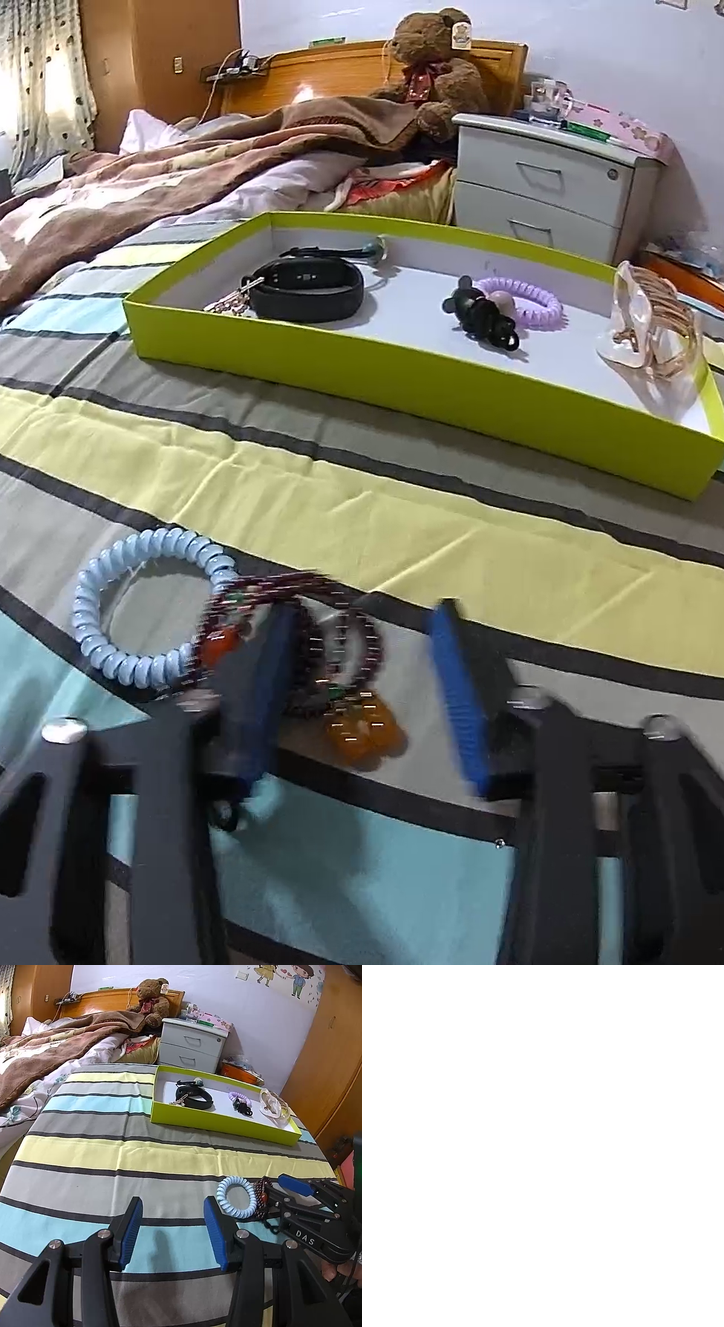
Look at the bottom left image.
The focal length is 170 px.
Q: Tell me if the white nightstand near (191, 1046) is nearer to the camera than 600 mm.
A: No.
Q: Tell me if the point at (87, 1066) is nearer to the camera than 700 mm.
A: Yes.
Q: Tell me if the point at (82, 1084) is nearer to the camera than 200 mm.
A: No.
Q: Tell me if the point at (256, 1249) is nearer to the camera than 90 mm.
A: Yes.
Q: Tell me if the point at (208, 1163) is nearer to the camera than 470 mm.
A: Yes.
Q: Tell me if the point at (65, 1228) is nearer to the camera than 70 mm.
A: No.
